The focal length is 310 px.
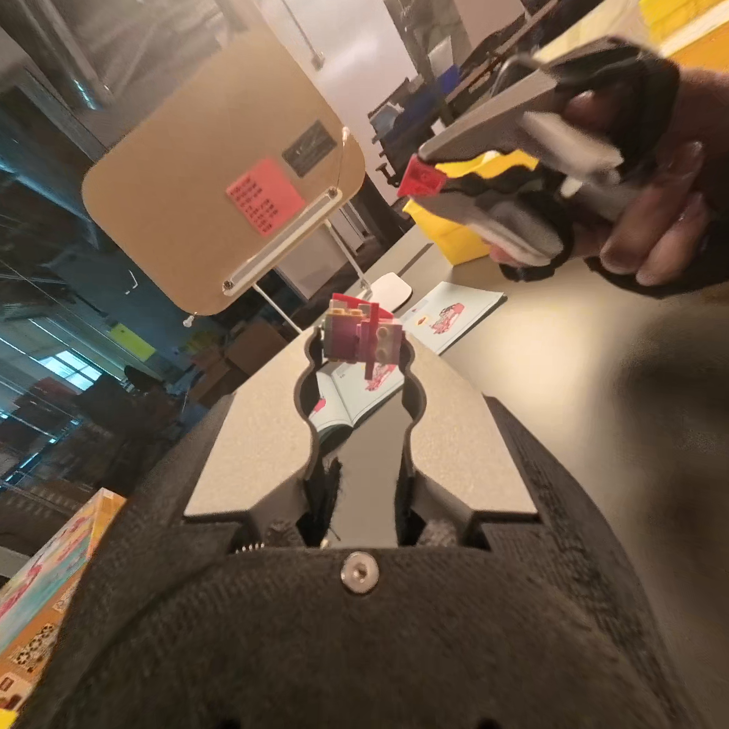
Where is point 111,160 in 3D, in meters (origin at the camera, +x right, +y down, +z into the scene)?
(-0.331, -0.266, 0.400)

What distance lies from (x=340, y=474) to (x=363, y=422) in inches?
2.19

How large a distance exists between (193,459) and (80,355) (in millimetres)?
6588

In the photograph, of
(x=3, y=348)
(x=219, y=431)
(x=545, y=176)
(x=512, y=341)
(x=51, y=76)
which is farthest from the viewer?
(x=3, y=348)

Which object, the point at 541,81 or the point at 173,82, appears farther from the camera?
the point at 173,82

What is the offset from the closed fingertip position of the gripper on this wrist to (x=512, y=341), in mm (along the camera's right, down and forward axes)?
(122, -3, 100)

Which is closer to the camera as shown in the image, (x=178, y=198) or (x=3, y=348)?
(x=178, y=198)

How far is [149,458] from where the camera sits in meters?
3.50

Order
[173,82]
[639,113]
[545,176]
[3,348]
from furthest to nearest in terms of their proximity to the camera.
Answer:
[3,348]
[173,82]
[545,176]
[639,113]

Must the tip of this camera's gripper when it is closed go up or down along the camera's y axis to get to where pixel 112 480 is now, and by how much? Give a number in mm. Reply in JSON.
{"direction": "down", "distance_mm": 1332}

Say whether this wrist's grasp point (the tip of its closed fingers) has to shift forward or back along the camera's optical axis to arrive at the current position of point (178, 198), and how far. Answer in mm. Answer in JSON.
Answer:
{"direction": "forward", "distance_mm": 263}

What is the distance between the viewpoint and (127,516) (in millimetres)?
62

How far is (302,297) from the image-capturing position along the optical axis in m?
4.08

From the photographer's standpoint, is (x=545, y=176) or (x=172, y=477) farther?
(x=545, y=176)

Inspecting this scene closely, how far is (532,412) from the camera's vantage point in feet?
0.65

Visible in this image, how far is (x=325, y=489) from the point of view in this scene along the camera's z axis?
265 mm

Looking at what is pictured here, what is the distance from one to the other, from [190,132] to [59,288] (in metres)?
5.87

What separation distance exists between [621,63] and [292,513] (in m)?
0.20

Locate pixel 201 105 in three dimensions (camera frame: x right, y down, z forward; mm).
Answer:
(-215, -341, 403)

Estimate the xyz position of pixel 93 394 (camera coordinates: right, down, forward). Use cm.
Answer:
(-283.7, 31.2, 319.8)

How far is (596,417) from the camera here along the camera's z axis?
0.17 m

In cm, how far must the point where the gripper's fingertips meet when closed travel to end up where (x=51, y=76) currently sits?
375.3

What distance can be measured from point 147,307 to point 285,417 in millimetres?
5614

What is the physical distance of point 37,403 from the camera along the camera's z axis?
12.333 feet

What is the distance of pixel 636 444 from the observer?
15.1 cm

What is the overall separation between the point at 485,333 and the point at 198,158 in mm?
437

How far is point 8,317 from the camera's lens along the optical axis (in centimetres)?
455.7
